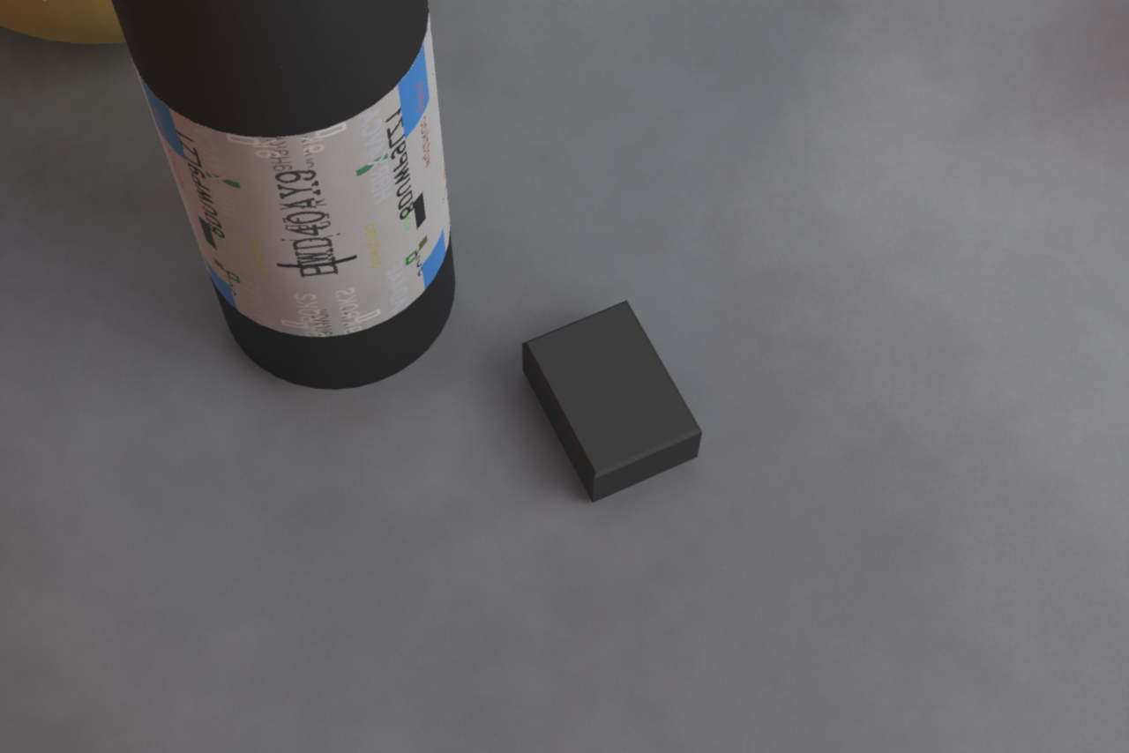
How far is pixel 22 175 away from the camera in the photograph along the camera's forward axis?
63.2 centimetres

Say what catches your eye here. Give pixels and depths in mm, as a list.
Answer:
- block (610,400): 562 mm

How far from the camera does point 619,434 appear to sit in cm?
55.6

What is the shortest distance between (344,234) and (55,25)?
0.174 m

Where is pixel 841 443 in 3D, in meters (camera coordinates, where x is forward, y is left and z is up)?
(0.582, -0.100, -0.024)

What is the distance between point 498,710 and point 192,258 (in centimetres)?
21.2

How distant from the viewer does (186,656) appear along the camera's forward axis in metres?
0.542

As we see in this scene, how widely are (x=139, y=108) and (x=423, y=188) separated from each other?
18.7cm

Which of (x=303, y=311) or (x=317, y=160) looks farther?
(x=303, y=311)

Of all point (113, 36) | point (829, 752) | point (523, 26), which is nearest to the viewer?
point (829, 752)

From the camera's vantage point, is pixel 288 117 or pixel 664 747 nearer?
pixel 288 117

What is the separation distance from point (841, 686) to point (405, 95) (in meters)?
0.242

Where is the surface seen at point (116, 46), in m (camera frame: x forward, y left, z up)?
(0.662, 0.184, 0.136)

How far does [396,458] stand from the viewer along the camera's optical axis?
22.73 inches

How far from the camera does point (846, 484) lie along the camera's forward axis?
1.883 ft

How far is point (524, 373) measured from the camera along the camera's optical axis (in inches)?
23.30

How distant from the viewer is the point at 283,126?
1.472 ft

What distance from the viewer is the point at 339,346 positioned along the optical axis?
22.11 inches
